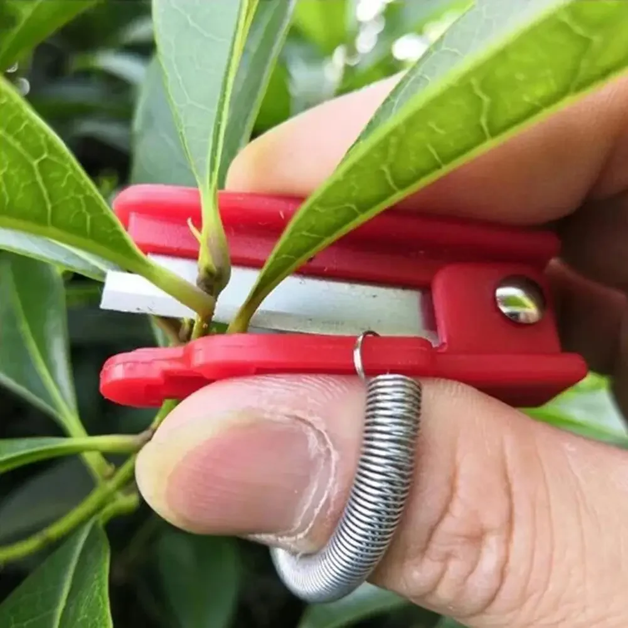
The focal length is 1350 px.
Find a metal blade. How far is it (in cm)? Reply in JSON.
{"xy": [281, 302], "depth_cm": 15.7}
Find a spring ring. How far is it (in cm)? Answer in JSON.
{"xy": [365, 494], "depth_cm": 14.2}
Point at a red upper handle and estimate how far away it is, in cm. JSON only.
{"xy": [357, 256], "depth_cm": 15.9}
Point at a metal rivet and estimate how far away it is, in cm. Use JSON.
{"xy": [521, 299], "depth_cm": 15.9}
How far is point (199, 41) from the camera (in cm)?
15.0
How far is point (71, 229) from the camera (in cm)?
13.2
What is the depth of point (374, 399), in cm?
14.2
